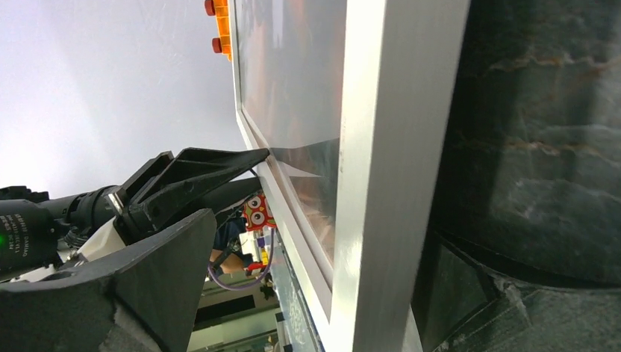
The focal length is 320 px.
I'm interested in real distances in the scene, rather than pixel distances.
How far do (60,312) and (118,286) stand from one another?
17mm

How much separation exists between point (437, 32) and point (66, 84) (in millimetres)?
946

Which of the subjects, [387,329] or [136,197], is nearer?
[387,329]

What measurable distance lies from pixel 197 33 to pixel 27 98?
1.408 ft

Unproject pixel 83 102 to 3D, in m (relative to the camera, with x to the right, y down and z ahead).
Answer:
(-0.568, -0.183, 0.793)

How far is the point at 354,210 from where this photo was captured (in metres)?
0.082

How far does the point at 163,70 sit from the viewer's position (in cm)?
80.9

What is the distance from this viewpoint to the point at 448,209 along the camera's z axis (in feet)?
0.393

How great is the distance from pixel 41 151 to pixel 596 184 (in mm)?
1065

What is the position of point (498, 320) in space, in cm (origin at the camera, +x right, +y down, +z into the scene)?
(4.1, 3.2, 7.1)

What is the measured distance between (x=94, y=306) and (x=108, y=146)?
953mm

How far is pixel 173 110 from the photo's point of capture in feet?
2.850

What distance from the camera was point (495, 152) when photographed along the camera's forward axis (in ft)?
0.309

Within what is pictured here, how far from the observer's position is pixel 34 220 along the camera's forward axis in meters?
0.227

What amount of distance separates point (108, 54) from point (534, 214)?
91.2 centimetres

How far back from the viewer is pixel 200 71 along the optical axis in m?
0.837

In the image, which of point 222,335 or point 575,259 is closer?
point 575,259

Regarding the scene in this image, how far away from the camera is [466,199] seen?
110 mm

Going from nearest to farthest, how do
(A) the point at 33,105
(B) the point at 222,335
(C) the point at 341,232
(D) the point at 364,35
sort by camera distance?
(D) the point at 364,35 → (C) the point at 341,232 → (A) the point at 33,105 → (B) the point at 222,335

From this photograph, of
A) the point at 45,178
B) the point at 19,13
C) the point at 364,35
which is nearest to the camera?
the point at 364,35

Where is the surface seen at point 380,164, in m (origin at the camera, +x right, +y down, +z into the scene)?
(0.016, -0.003, 0.074)

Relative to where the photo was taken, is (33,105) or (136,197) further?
(33,105)

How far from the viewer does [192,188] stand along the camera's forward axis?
25.2cm
